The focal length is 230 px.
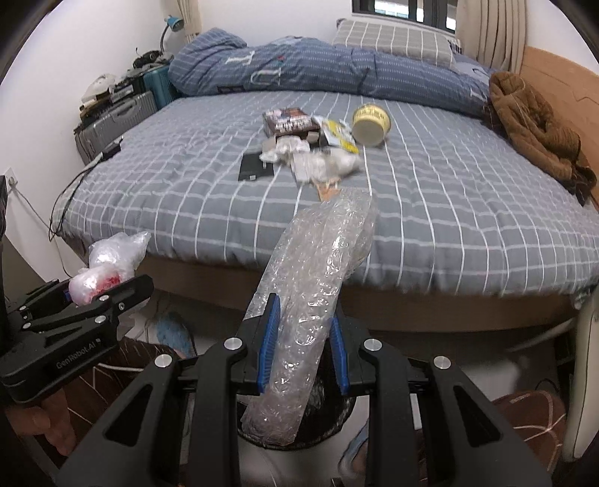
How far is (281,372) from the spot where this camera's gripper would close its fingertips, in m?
0.045

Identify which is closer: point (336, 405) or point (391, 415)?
point (391, 415)

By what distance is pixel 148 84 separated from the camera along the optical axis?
0.818 m

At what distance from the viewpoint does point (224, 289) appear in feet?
1.397

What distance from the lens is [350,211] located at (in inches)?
5.21

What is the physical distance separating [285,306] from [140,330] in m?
0.917

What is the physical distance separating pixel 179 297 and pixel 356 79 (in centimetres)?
111.8

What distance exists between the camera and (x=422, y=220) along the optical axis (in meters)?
0.292

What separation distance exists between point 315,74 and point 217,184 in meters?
0.748

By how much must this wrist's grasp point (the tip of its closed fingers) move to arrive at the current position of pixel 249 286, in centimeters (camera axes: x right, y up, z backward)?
(-10.0, -3.8, -26.8)

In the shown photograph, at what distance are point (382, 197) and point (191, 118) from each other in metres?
0.753

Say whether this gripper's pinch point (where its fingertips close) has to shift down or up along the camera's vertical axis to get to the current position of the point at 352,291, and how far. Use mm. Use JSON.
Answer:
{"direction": "down", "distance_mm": 36}

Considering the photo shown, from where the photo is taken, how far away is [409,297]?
33.3cm

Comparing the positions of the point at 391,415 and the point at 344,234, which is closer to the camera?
the point at 391,415

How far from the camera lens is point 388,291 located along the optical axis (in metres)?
0.331

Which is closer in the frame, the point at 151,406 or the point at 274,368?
the point at 151,406

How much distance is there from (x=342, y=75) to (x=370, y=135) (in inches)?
22.43

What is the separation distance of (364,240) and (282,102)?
80.8cm

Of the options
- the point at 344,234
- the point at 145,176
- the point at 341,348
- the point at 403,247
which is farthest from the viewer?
the point at 145,176

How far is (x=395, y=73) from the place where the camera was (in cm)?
69.1

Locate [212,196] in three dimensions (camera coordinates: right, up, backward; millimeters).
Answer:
(-145, 75, -334)

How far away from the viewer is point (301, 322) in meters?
0.101

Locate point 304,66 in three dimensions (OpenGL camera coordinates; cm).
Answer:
(-0.2, 73.3, -74.6)

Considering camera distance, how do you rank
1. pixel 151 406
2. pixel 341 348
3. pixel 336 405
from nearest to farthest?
pixel 151 406
pixel 341 348
pixel 336 405

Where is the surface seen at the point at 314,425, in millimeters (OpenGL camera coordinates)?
(18, -340, -337)

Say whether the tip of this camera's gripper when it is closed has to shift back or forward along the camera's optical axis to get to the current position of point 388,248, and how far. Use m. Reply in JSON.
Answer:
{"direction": "forward", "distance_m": 0.150}

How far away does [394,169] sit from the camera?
376 millimetres
